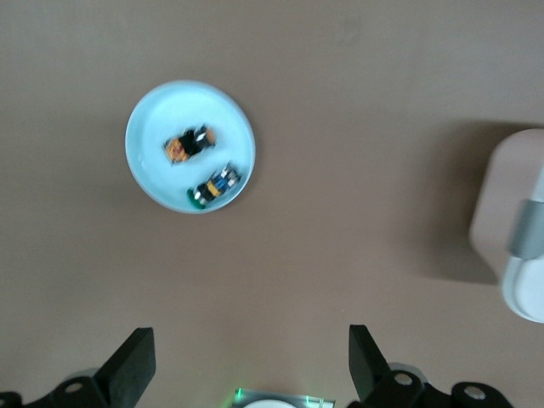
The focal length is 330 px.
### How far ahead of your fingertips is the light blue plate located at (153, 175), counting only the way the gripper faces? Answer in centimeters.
33.4 cm forward.

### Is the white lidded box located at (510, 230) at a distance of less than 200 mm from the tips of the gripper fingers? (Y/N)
N.

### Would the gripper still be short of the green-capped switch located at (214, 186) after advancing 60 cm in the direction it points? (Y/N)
N.

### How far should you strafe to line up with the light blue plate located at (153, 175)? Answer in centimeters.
Should be 17.1 cm to the left.

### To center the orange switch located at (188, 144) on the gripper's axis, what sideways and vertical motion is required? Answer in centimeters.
It's 10.8 cm to the left and 12.2 cm up.

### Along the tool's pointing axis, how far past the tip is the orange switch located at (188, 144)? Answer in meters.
Looks like 0.297 m.

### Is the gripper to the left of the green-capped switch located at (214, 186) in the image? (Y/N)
N.

